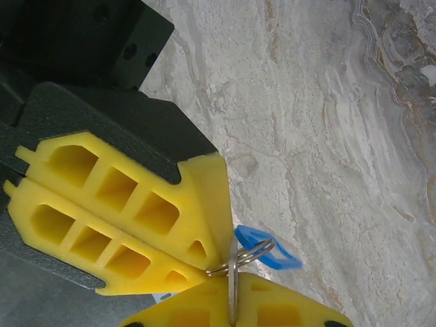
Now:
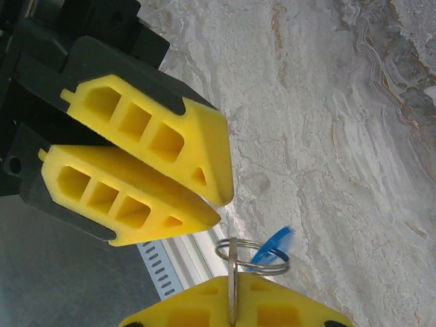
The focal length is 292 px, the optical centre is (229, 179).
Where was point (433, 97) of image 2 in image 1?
[429, 76]
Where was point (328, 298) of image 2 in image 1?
[314, 280]
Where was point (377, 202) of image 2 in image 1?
[366, 186]
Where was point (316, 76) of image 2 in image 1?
[308, 50]
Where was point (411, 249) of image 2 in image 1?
[398, 233]
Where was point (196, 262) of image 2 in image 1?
hidden
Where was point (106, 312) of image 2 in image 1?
[90, 294]
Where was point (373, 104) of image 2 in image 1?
[367, 83]
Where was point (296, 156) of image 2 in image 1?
[285, 136]
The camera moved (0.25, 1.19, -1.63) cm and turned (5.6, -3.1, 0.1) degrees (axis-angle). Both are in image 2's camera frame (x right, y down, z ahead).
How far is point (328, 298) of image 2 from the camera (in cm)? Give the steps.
Same point in image 1: (314, 280)
Lens distortion: small
With the camera's turn undone = (314, 280) rotated by (-5.6, 3.1, -0.1) degrees = (336, 315)
Parallax in y = 315 - 298 = 17 px
Pixels from centre = 315 - 179 = 136 px
Depth = (focal length * move down - pixels from centre * move ahead) / parallax = (292 * 1.19 - 136 * (-1.63)) / 17 = (347.48 - (-221.68)) / 17 = 569.16 / 17 = 33.5 cm
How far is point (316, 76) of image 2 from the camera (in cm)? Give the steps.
Same point in image 1: (308, 50)
Lens distortion: small
With the camera's turn undone = (308, 50) rotated by (-5.6, 3.1, -0.1) degrees = (322, 81)
Parallax in x = 322 - 316 = 6 px, too small to triangulate
Depth ~ 35.7 cm
